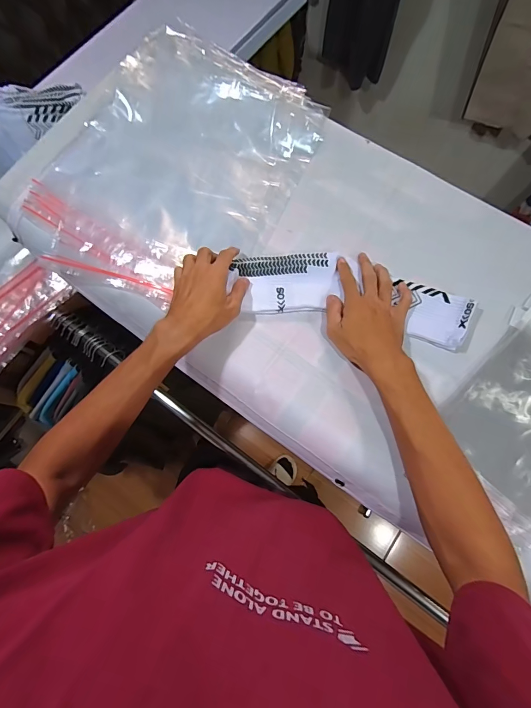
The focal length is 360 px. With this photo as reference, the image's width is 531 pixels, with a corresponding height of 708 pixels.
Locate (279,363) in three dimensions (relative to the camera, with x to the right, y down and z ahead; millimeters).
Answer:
(19, 14, 495)

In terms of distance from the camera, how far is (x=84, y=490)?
1380 millimetres

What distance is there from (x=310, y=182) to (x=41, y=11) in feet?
5.520

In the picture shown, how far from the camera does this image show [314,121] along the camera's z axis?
0.577 metres

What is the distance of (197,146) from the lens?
23.51 inches

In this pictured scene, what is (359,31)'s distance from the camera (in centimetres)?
109.2

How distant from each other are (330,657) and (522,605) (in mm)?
194

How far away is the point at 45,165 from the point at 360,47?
1087 mm

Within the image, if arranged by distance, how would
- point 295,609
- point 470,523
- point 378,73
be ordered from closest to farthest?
1. point 295,609
2. point 470,523
3. point 378,73

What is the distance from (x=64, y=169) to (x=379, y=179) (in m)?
0.511

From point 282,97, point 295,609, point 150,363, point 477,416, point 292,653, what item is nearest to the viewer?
point 292,653

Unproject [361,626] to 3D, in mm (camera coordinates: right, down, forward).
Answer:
(67, 189, 247)

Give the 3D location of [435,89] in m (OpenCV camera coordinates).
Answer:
(0.627, -0.974, 1.312)

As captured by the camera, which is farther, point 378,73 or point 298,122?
point 378,73

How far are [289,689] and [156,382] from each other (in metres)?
0.330

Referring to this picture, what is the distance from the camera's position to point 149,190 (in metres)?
0.580

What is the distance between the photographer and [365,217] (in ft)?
1.848

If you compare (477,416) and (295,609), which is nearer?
(295,609)

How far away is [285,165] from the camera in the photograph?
0.583 metres

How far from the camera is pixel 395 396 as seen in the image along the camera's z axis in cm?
41.7

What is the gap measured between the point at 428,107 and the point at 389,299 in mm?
1311

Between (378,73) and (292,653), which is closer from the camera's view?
(292,653)

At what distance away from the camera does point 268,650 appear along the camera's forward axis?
198 millimetres
